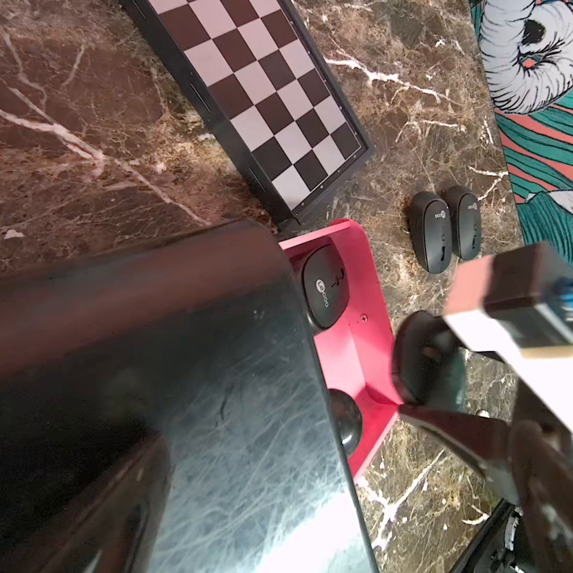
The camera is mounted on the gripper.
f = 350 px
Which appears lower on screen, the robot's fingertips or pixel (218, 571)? pixel (218, 571)
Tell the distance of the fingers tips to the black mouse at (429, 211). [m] 0.359
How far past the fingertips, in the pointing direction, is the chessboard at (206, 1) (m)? 0.270
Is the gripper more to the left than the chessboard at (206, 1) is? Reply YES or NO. NO
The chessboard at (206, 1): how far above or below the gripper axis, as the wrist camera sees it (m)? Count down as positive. -0.126
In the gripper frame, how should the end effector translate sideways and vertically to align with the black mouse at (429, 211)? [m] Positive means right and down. (0.110, 0.065)
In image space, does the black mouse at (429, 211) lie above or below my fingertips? above
